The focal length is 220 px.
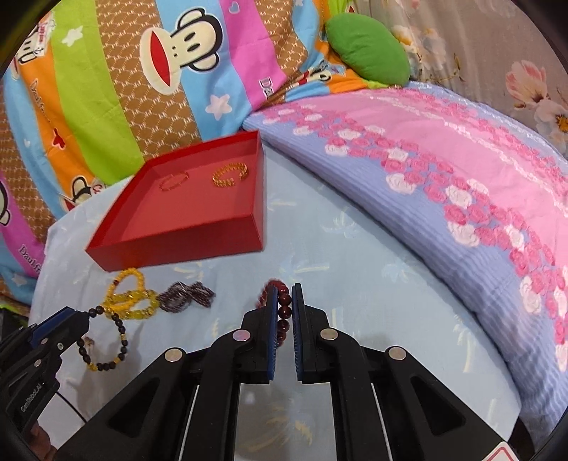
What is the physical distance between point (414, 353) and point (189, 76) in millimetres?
560

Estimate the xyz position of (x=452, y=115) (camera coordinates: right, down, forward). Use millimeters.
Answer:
(436, -322, 379)

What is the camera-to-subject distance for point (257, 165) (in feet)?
0.858

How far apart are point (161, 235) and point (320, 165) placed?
20.5 cm

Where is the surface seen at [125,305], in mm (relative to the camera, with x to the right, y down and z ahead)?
(-179, 75, 190)

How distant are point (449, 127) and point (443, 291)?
38.0 centimetres

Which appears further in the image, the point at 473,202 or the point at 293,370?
the point at 473,202

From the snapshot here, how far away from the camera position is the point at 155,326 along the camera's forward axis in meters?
0.177

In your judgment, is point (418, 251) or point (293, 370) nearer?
point (293, 370)

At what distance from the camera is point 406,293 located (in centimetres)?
16.6

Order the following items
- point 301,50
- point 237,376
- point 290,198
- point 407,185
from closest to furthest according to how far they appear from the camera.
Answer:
point 237,376
point 407,185
point 290,198
point 301,50

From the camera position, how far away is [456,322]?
0.136 m

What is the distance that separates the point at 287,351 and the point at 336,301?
5.8 centimetres

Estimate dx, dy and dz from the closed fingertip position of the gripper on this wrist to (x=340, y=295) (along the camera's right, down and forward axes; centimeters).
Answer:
(4.6, 1.2, 4.9)

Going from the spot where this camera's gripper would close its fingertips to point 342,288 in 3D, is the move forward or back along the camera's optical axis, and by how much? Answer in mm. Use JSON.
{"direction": "forward", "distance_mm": 53}

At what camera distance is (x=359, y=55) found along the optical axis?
49.5 cm

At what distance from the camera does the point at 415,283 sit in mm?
170

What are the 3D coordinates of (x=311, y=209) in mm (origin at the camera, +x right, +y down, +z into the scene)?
(31, -34, 257)

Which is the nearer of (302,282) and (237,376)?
(237,376)

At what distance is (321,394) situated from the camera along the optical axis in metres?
0.125

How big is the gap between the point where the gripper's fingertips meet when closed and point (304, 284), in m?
0.064

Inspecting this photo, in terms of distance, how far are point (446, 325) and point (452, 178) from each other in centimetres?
18.4

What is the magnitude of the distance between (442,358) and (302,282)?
0.141m

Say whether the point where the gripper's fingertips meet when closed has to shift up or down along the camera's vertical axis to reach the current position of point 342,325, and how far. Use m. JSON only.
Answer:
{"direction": "down", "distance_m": 0.032}

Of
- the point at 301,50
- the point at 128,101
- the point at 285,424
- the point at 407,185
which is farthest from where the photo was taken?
the point at 301,50

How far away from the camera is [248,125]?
1.402 feet

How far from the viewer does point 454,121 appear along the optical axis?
0.347 metres
